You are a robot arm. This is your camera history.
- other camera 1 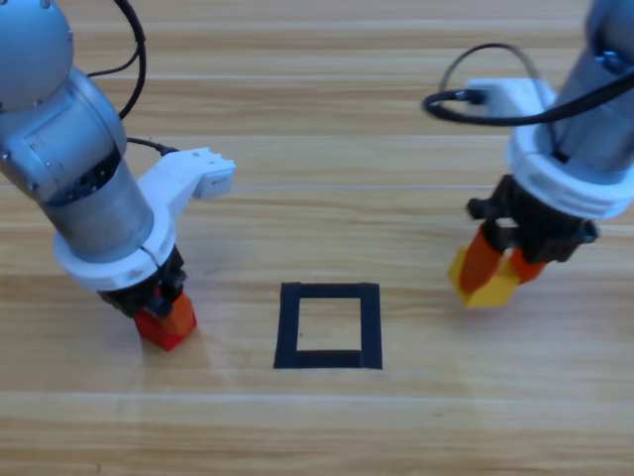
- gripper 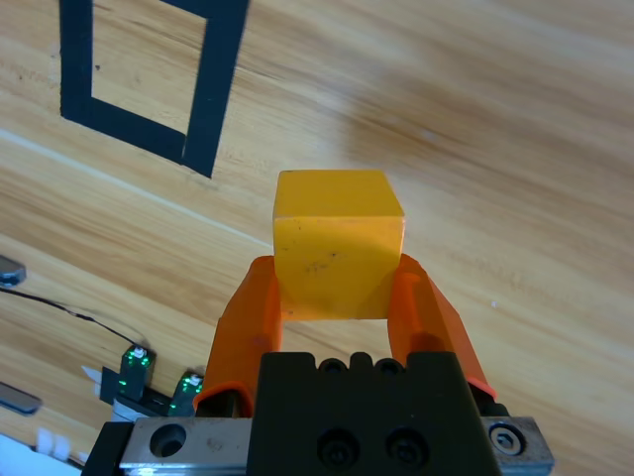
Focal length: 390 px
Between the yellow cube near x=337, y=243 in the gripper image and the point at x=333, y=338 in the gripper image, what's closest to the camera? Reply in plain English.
In the depth comparison of the yellow cube near x=337, y=243 in the gripper image and the point at x=333, y=338 in the gripper image, the closer one is the yellow cube near x=337, y=243 in the gripper image.
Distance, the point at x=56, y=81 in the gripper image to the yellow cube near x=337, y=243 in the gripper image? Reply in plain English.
The direct distance between the point at x=56, y=81 in the gripper image and the yellow cube near x=337, y=243 in the gripper image works out to 21.3 cm.
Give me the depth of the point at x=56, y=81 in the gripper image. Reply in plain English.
The image puts the point at x=56, y=81 in the gripper image at a depth of 22.6 cm.
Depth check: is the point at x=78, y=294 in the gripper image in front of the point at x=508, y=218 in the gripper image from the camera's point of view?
No
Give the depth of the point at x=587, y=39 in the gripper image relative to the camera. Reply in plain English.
From where the picture was taken, the point at x=587, y=39 in the gripper image is about 16.2 cm away.
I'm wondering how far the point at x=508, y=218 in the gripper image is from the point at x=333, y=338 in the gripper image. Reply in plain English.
Measured point to point, the point at x=333, y=338 in the gripper image and the point at x=508, y=218 in the gripper image are 14.0 cm apart.
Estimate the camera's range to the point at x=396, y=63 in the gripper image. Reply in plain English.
The distance between the lens and the point at x=396, y=63 in the gripper image is 18.2 cm.
